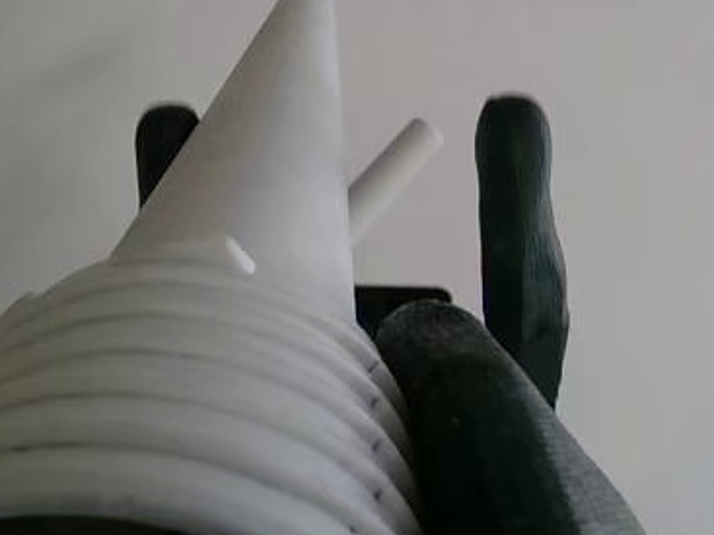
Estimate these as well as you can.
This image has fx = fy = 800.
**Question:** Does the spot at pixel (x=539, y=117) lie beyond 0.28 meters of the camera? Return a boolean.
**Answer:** false

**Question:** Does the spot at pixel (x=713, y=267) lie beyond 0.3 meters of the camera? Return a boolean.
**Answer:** true

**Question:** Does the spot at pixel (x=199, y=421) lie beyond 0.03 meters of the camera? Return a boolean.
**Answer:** true

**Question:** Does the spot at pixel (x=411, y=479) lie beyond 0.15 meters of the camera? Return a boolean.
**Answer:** false

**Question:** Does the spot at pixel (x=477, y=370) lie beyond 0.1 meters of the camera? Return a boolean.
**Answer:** false

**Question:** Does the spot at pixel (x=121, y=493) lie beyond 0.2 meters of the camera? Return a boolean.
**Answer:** false

